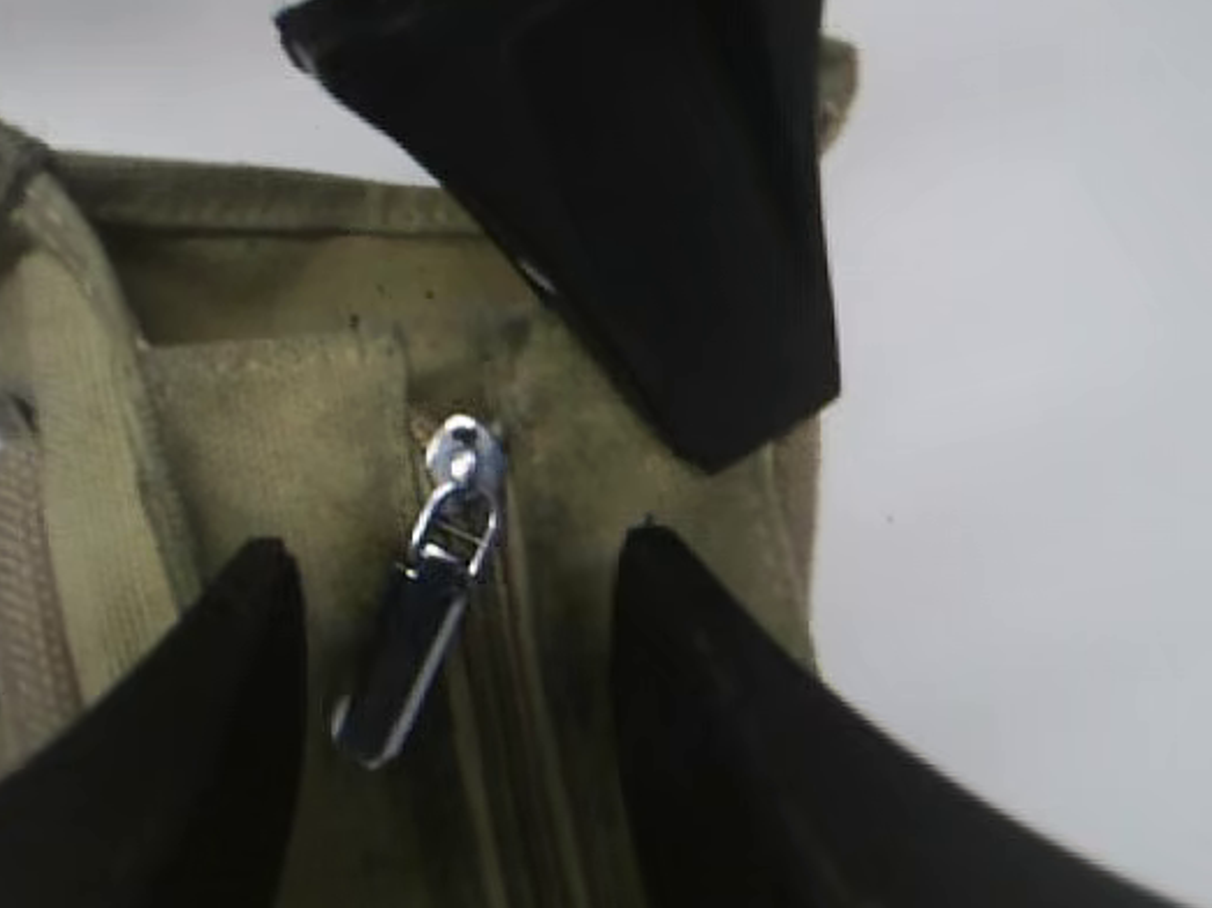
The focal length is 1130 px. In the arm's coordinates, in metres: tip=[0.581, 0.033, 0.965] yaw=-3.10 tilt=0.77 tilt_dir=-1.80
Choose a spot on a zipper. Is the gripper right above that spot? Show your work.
Zipper: pixel (504, 851)
Going straight down, the gripper lands at: (464, 631)
Gap right in the picture ≈ 0.006 m
Gap up in the picture ≈ -0.022 m
Picture right, in the arm's axes = (cos(yaw), sin(yaw)) = (cos(-3.10), sin(-3.10)) = (-0.999, -0.042)
Picture up, in the arm's axes = (-sin(yaw), cos(yaw)) = (0.042, -0.999)
Move = gap right × picture right + gap up × picture up = 0.006 × (-0.999, -0.042) + (-0.022) × (0.042, -0.999) = (-0.007, 0.022) m
New position = tip + move = (0.581, 0.033) + (-0.007, 0.022) = (0.574, 0.055) m
Length of the move = √((-0.007)² + 0.022²) = 0.023 m
Lined up (within 0.02 m)? 0.023 ≥ 0.02, so no
